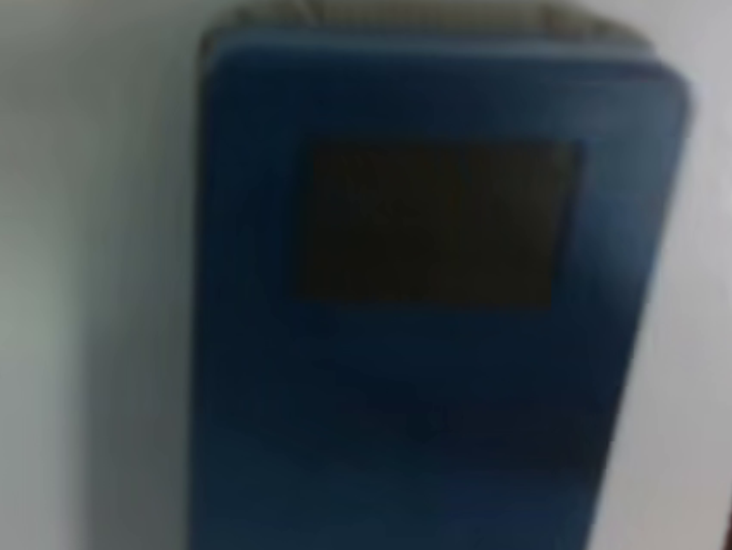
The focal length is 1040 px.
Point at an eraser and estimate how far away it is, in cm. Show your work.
Position in the image: (428, 381)
Opposite edges: (193, 344), (630, 356)
Size in pixels = √((630 − 193)² + (356 − 344)²) = 437 px
True size ≈ 5.5 cm
Depth = focal length × true size / size in pixels = 1040 × 5.5 / 437 = 13.1 cm
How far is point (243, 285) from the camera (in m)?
0.130
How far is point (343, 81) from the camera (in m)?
0.120
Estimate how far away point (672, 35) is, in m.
0.140
